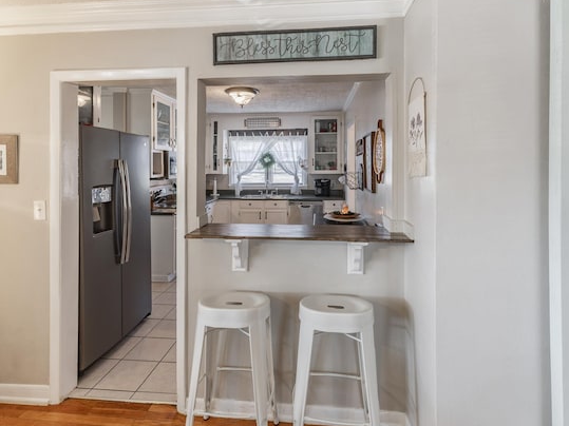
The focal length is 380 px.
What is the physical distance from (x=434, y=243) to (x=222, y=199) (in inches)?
191

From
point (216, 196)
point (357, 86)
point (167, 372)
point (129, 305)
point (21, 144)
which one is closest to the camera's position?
point (21, 144)

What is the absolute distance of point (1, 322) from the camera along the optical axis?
231cm

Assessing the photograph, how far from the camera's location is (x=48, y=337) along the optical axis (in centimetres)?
228

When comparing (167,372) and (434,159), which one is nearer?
(434,159)

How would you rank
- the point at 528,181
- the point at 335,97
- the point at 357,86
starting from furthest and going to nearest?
the point at 335,97, the point at 357,86, the point at 528,181

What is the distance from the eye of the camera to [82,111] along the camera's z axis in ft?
9.14

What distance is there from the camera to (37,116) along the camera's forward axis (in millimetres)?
2232

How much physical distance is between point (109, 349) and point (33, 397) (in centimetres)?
61

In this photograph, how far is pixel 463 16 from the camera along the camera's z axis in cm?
146

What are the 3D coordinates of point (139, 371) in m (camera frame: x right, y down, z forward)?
(-1.02, 1.13, 2.68)

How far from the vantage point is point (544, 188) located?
1454mm

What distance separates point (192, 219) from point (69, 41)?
1.28m

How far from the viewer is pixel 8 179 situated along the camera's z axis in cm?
225

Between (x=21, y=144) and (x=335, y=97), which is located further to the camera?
(x=335, y=97)

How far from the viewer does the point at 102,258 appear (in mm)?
2727

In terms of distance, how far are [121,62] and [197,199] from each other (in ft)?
2.96

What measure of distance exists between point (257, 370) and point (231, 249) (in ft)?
2.20

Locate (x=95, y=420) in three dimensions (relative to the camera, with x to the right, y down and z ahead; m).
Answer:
(-1.07, 1.18, 2.14)

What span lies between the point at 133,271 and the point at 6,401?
1209 millimetres

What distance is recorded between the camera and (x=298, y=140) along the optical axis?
6411 millimetres

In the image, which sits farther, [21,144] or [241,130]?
[241,130]

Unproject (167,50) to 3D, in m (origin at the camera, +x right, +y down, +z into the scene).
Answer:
(-0.67, -0.93, 2.16)
